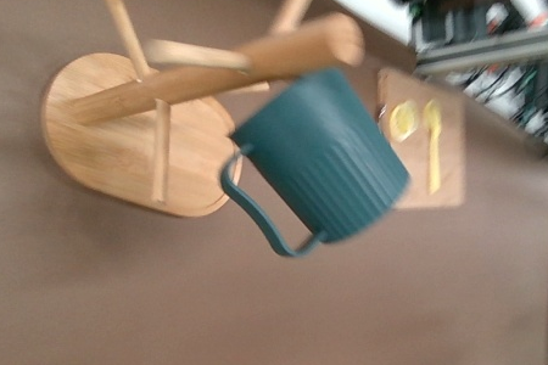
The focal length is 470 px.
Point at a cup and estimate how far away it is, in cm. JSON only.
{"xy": [317, 145], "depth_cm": 24.5}
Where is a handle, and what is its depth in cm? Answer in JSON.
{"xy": [239, 196], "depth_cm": 28.4}
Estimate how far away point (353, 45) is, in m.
0.235
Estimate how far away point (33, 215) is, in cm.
39.2
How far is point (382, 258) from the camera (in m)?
0.820
